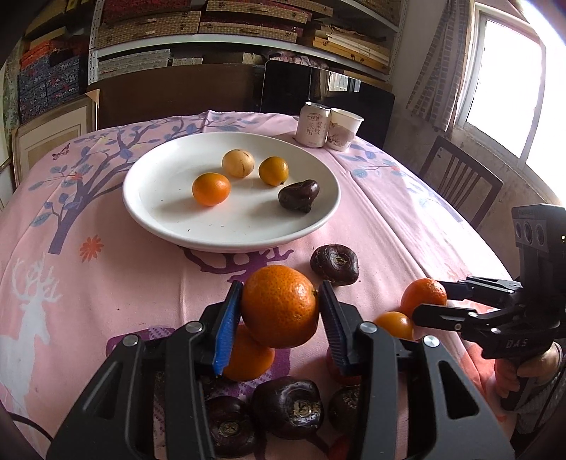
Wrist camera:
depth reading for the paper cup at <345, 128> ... 398 mm.
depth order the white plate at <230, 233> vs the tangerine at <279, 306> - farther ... The white plate.
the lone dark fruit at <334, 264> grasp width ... 42 mm.
